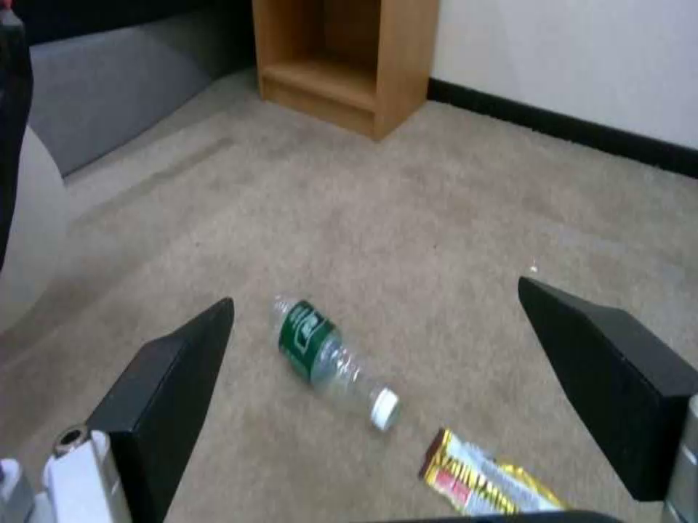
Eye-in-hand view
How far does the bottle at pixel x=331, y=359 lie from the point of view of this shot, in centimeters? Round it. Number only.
41
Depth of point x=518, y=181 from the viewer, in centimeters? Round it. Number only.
80
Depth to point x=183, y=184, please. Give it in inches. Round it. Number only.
29
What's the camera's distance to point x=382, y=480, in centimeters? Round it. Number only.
37
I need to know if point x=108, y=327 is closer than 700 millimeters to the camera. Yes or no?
yes
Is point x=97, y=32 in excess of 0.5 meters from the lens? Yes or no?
yes
